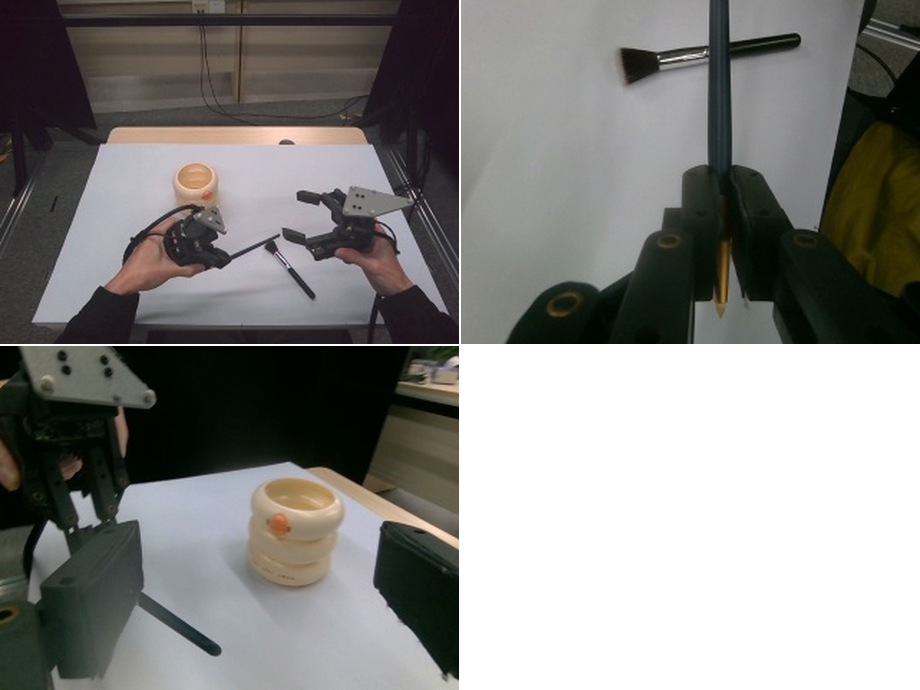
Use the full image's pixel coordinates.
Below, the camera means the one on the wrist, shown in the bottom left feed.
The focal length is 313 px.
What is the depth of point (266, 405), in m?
1.009
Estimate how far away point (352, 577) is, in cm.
37.5
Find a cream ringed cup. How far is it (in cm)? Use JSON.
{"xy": [294, 531], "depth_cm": 31.1}
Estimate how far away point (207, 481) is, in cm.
60.3
